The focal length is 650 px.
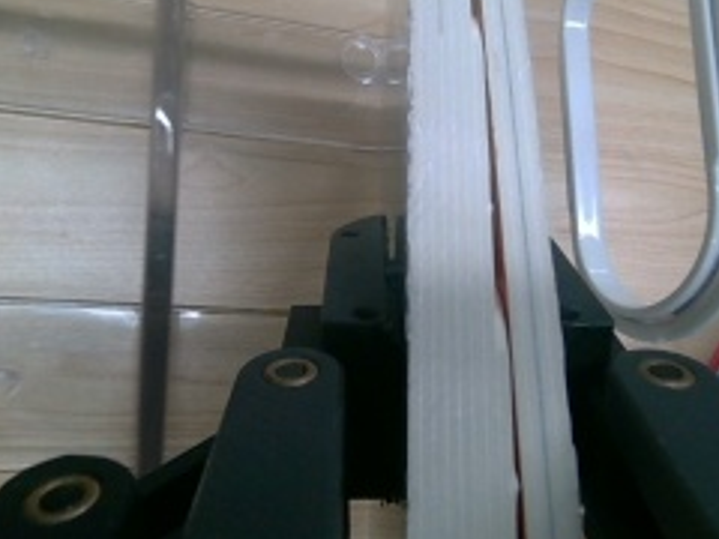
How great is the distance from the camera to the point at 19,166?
7.40 inches

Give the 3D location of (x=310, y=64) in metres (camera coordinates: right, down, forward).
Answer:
(-0.017, -0.069, 0.218)

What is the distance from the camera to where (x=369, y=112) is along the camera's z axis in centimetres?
22.2

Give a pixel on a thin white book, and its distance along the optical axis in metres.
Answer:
(456, 130), 0.086 metres

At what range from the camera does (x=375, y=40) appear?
8.94 inches

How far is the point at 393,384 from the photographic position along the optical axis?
0.274 feet

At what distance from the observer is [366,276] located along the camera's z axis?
0.313ft

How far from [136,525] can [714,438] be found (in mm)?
56

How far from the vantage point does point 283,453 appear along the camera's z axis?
6.2cm

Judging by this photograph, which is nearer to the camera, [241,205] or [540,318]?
[540,318]

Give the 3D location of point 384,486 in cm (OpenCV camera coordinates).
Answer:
(0.3, 2.9, 8.5)

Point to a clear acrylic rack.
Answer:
[654, 130]

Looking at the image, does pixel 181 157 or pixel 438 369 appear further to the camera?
pixel 181 157

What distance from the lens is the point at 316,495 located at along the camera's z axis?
0.057m

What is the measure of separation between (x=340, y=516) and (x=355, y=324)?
1.23 inches

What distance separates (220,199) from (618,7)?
0.182 m

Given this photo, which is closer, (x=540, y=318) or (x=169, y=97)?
(x=540, y=318)

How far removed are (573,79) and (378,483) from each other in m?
0.088

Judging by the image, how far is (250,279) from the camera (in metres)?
0.201
